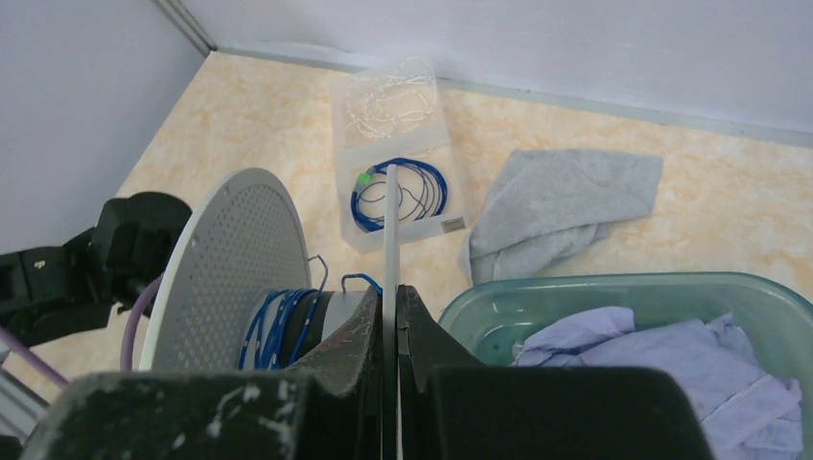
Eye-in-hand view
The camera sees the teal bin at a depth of 48.2 centimetres.
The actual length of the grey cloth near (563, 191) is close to 26.3 centimetres.
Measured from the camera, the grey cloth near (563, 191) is 52.6 centimetres away.
